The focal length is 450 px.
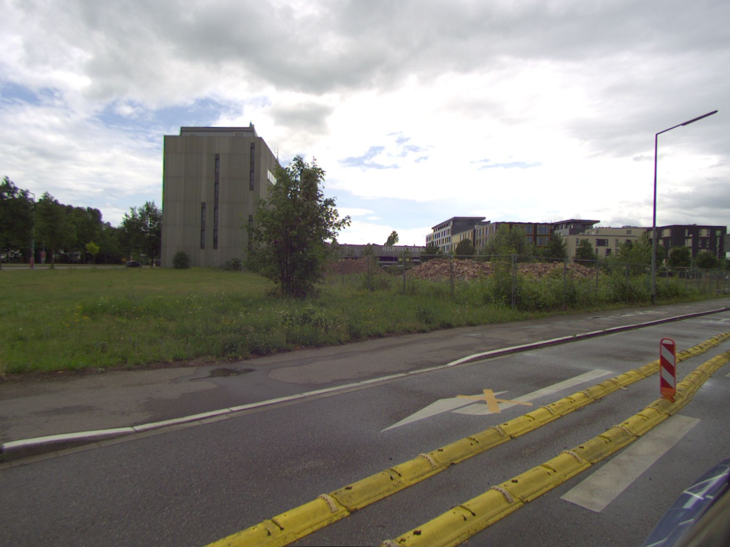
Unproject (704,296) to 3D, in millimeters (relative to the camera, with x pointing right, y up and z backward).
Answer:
(21567, -1383, -30467)

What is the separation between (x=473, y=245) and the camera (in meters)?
80.4

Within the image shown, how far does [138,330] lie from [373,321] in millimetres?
5020

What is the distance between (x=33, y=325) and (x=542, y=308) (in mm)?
14858

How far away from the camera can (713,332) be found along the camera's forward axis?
13.1 metres

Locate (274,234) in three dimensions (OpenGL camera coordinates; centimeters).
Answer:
(-340, 142, -1671)

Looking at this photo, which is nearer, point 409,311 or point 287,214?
point 409,311

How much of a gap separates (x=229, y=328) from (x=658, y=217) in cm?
2285

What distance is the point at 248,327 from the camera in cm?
803

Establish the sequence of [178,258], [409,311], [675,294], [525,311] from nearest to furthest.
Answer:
[409,311] < [525,311] < [675,294] < [178,258]

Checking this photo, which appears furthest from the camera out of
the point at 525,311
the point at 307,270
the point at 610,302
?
the point at 610,302

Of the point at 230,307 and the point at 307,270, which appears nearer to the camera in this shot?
the point at 230,307

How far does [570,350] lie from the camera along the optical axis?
9.35 m

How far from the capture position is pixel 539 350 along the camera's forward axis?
9.27 metres

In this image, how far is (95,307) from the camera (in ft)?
35.6

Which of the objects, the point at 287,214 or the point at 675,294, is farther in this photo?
the point at 675,294

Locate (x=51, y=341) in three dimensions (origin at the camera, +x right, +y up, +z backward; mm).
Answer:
(-5164, -1074, -7134)

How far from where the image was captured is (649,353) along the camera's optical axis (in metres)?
9.22

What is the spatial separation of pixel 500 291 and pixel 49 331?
13102 millimetres

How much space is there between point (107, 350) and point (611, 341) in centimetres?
1036

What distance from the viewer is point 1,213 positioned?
4844cm

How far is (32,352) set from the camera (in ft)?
20.1

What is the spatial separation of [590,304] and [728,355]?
34.8ft
